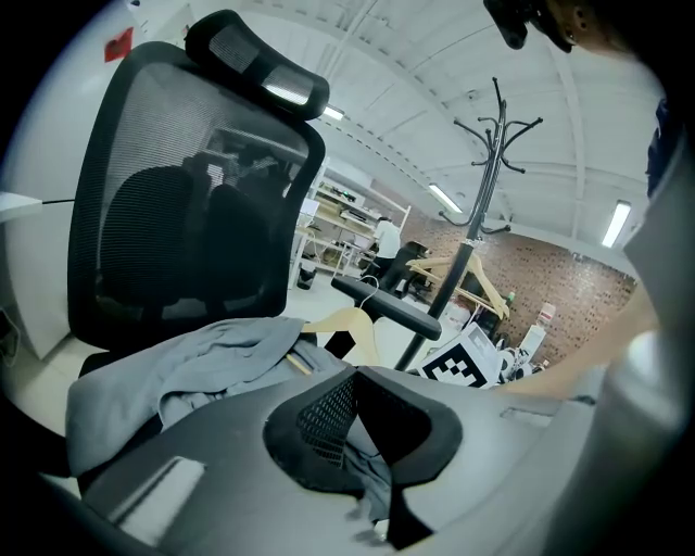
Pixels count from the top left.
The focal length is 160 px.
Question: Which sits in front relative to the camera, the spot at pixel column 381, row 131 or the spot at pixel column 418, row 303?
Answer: the spot at pixel column 381, row 131

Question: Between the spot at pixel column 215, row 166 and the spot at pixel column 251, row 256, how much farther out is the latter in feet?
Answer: 0.3 ft

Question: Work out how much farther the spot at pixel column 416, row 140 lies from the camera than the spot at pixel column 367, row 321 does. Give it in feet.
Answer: 6.0 ft

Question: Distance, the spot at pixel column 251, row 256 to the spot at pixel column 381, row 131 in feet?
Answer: 10.8 ft

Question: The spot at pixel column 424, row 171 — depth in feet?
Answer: 9.6 ft

